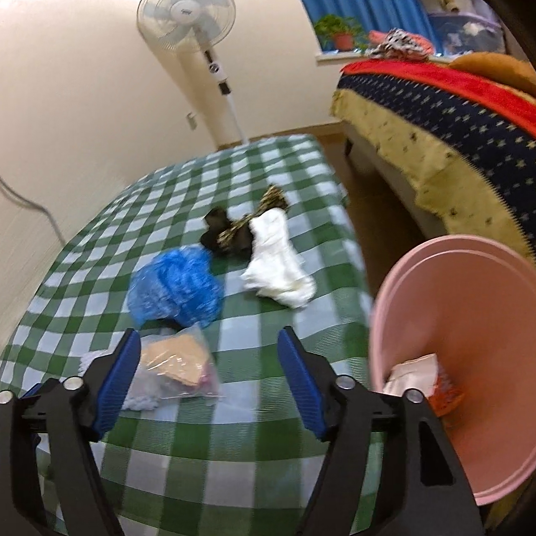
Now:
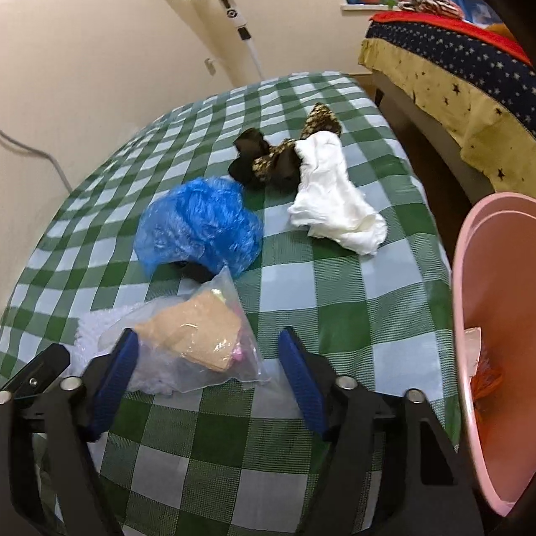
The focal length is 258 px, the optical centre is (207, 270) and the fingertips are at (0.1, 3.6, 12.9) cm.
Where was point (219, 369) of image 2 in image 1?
[193, 387]
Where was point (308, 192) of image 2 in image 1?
[257, 262]
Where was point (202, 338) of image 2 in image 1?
[180, 364]
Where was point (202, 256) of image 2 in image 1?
[177, 315]
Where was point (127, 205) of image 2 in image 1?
[117, 264]
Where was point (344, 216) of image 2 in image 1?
[282, 280]
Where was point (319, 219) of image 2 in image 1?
[263, 283]
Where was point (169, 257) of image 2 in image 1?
[153, 315]
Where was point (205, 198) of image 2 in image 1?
[180, 268]
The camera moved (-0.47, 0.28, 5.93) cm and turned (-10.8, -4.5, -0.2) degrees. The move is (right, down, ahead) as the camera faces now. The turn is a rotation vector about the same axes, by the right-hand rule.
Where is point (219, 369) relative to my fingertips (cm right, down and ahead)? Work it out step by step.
Same point in image 1: (193, 387)
Lens distortion: too large to triangulate
Depth: about 11.0 cm
Right of the camera: about 0.5 cm
Down from the camera: about 4.5 cm
Offset = (right, down, depth) - fingertips = (0.5, 4.5, 11.0) - (0.1, 3.6, 12.9) = (0.4, 0.9, -1.9) cm
Would the fingertips close on that exact spot? yes
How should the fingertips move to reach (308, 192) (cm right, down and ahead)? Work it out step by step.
Same point in image 1: (257, 262)
Lens distortion: too large to triangulate
Depth: about 15.6 cm
Right of the camera: about 6.7 cm
Down from the camera: about -5.1 cm
Offset = (right, down, depth) - fingertips = (6.7, -5.1, 15.6) - (0.1, 3.6, 12.9) = (6.6, -8.7, 2.7) cm
Would the fingertips close on that exact spot? no
